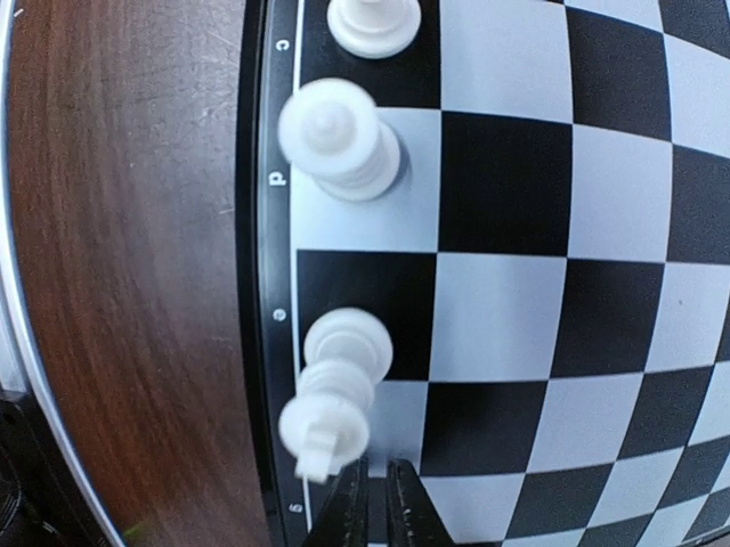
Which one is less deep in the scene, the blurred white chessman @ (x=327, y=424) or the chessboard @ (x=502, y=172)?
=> When the blurred white chessman @ (x=327, y=424) and the chessboard @ (x=502, y=172) are compared by distance to the camera, the closer is the blurred white chessman.
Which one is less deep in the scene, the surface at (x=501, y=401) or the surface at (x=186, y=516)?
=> When the surface at (x=501, y=401) and the surface at (x=186, y=516) are compared by distance to the camera, the closer is the surface at (x=501, y=401).
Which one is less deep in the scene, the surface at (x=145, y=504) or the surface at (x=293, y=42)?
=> When the surface at (x=145, y=504) and the surface at (x=293, y=42) are compared by distance to the camera, the closer is the surface at (x=293, y=42).
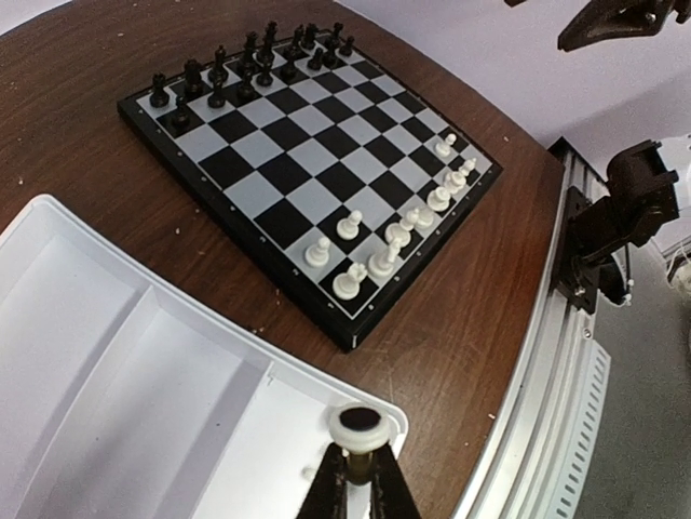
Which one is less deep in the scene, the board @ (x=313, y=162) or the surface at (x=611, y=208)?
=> When the board @ (x=313, y=162) and the surface at (x=611, y=208) are compared by distance to the camera, the closer is the board @ (x=313, y=162).
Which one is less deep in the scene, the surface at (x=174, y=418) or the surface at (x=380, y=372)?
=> When the surface at (x=174, y=418) and the surface at (x=380, y=372) are compared by distance to the camera, the closer is the surface at (x=174, y=418).
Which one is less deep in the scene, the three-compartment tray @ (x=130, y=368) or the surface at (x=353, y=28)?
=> When the three-compartment tray @ (x=130, y=368) and the surface at (x=353, y=28) are compared by distance to the camera, the closer is the three-compartment tray @ (x=130, y=368).
